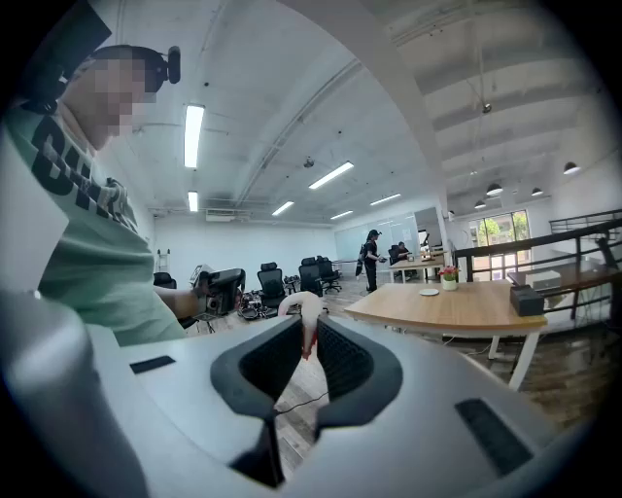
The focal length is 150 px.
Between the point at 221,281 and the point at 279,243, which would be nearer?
the point at 221,281

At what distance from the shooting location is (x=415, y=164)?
393.8 centimetres

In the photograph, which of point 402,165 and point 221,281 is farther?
point 402,165

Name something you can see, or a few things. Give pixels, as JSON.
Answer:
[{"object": "shrimp", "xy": [311, 305]}]

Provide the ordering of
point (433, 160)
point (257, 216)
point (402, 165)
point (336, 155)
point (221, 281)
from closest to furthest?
point (221, 281) → point (433, 160) → point (336, 155) → point (402, 165) → point (257, 216)

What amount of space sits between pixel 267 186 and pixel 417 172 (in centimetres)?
553.1

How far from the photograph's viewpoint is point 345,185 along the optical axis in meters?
5.337

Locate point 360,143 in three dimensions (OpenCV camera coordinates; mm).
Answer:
(1171, -2488, 3045)

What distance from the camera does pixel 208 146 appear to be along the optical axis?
7.047 ft

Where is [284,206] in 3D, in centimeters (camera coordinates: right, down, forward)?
(-85.3, -121.4, 440.7)

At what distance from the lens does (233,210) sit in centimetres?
442.7

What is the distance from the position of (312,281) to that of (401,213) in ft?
16.293

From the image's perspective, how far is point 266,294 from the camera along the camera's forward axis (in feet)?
8.986

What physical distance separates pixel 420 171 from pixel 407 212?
1.667 meters

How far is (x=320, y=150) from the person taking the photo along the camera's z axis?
318.3 centimetres

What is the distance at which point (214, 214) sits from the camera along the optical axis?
424.7cm

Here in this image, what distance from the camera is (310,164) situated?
8.170 ft

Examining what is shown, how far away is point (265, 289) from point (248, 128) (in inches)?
118.95
